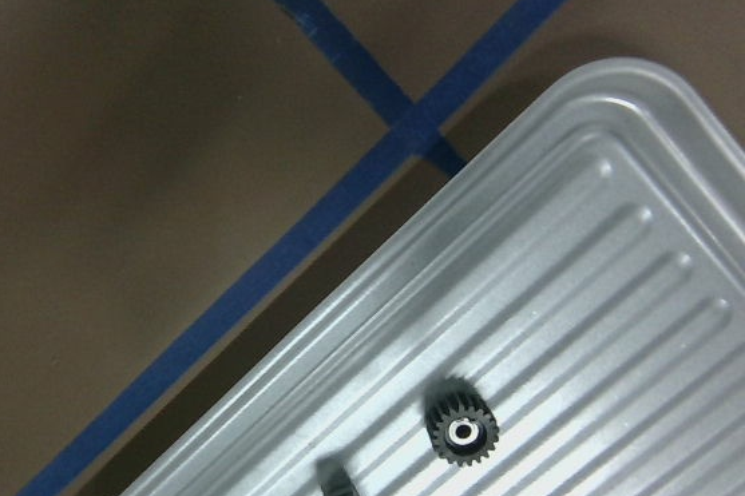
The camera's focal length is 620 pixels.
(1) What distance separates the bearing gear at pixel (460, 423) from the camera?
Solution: 19.7 cm.
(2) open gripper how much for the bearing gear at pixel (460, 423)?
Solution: 2.0 cm.
